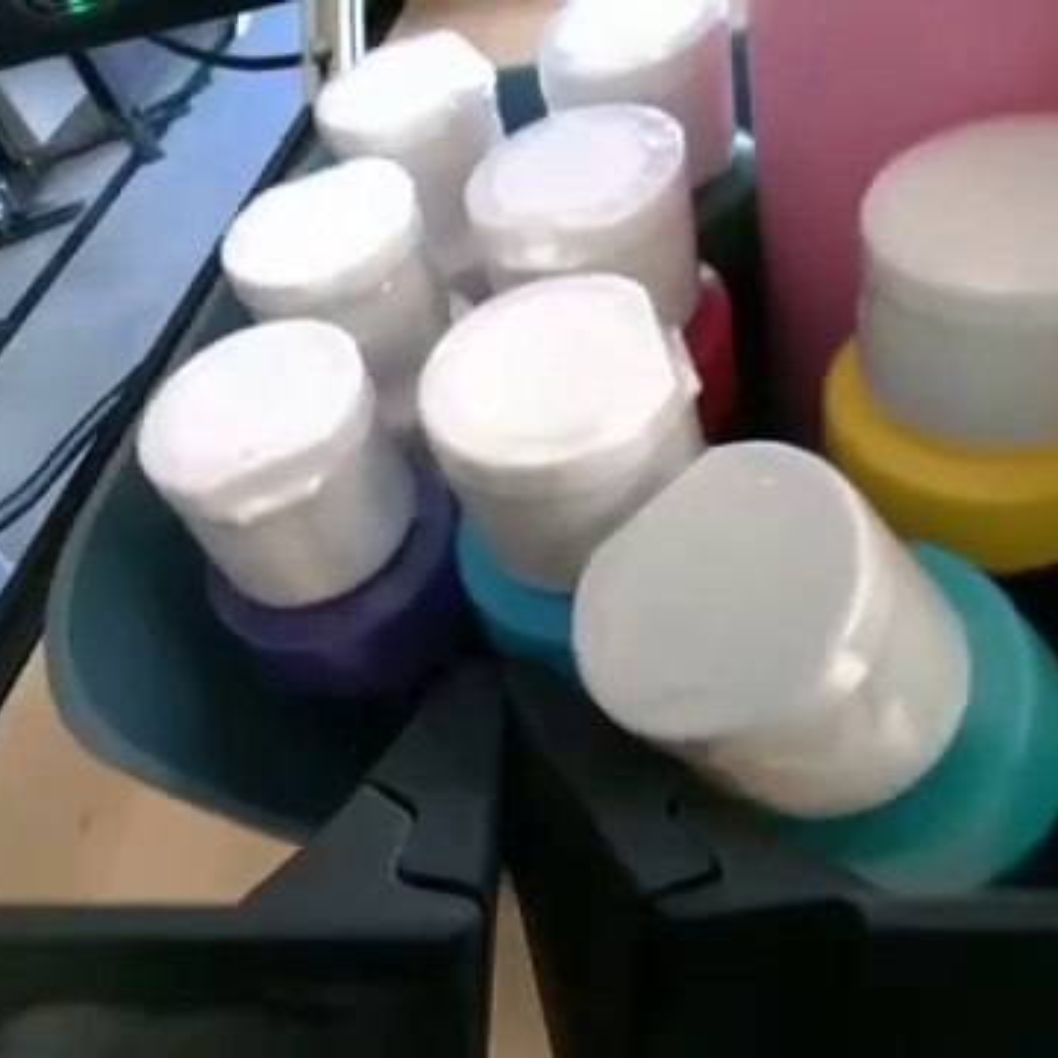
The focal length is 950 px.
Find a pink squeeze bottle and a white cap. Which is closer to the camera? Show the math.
Pink squeeze bottle: pixel (877, 72), depth: about 10.0 cm
White cap: pixel (771, 650), depth: about 7.1 cm
Comparison: 7.1 < 10.0
Answer: white cap
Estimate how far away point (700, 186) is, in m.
0.136
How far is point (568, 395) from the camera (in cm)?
8.9
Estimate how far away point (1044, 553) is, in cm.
10.2
